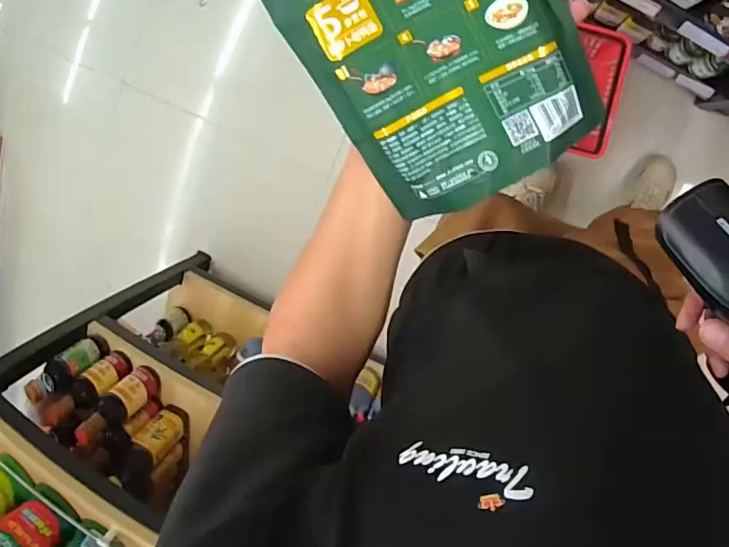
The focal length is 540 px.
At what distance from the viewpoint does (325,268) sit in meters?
0.406

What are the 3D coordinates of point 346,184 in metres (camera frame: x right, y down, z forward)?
(-0.015, -0.067, 0.407)

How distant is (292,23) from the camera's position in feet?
1.078

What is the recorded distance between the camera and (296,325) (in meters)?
0.409

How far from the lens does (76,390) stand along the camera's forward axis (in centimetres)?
86.5

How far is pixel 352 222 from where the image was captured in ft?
1.323

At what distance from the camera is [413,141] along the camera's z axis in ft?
1.156

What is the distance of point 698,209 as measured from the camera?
268 millimetres

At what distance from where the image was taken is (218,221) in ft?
5.877

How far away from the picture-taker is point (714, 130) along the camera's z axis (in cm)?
109.3
